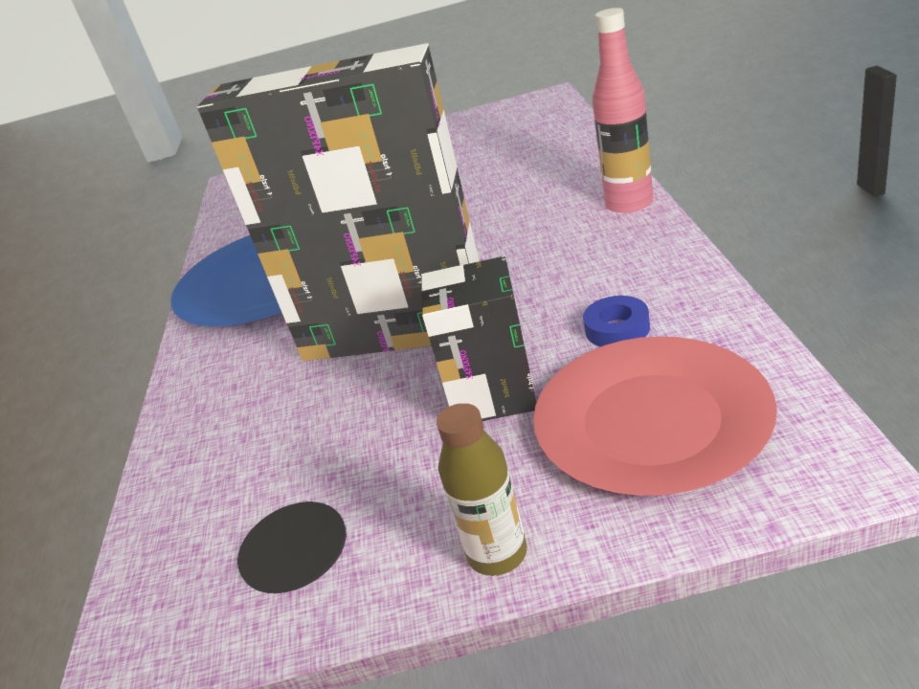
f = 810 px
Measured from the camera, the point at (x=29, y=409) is 2.15 m away.
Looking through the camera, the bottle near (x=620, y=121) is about 0.92 m away.
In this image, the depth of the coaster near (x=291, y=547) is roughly 0.66 m.
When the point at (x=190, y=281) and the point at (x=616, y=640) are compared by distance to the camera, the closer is the point at (x=190, y=281).
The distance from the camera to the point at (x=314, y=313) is 0.84 m.
